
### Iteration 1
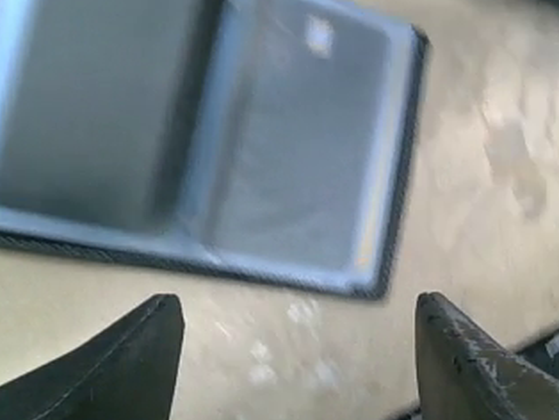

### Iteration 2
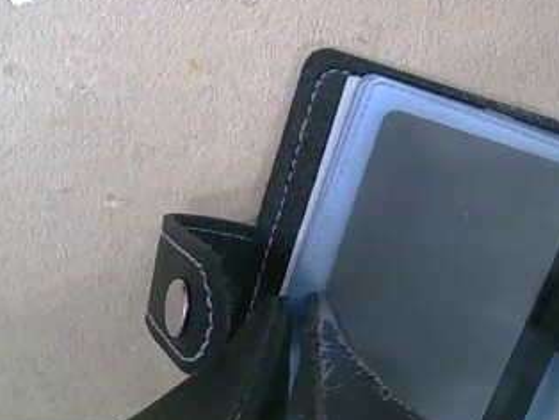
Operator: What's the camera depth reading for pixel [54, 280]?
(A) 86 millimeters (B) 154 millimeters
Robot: B
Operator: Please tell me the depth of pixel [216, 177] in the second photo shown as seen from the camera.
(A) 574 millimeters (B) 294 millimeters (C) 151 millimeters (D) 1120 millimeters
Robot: C
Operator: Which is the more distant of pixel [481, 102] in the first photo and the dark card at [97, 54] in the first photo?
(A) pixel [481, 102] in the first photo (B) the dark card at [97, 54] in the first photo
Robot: A
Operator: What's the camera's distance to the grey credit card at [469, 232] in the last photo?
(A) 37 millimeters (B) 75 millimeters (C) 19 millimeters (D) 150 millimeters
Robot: D
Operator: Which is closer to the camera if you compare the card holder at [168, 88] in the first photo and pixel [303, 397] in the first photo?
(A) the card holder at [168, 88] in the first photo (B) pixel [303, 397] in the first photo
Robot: A
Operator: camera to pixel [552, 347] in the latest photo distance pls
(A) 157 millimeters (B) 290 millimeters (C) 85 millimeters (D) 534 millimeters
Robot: A
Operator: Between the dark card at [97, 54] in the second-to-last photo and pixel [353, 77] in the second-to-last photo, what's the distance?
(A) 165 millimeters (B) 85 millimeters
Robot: B
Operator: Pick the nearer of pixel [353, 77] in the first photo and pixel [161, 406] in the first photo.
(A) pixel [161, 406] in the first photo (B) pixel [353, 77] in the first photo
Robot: A
